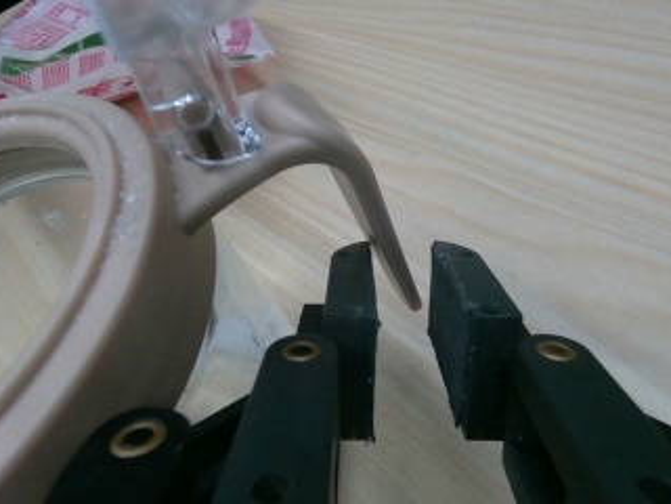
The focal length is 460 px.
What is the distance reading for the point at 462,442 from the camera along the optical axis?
11.5 cm

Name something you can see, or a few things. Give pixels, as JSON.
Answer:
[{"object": "beige hinge lever", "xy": [370, 211]}]

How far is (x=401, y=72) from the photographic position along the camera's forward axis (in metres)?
0.212

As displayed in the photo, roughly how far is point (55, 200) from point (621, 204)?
24.1cm

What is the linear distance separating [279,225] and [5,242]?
0.445 ft

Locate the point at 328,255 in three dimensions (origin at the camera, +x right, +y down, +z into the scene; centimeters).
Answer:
(-0.2, 0.1, 16.1)

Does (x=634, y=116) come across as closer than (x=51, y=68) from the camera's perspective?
Yes

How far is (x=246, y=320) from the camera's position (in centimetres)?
15.5

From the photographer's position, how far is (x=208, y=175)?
6.2 centimetres

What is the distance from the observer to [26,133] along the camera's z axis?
0.078 meters

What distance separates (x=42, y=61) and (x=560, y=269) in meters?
0.249

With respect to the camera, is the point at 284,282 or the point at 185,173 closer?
the point at 185,173

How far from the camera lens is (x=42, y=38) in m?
0.234

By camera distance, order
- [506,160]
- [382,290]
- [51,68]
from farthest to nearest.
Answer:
[51,68]
[506,160]
[382,290]

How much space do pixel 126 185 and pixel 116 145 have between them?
10 mm

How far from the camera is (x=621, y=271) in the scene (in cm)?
12.9

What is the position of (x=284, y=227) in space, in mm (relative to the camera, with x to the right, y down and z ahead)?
(-19, -9, 174)

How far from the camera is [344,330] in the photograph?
0.067 meters
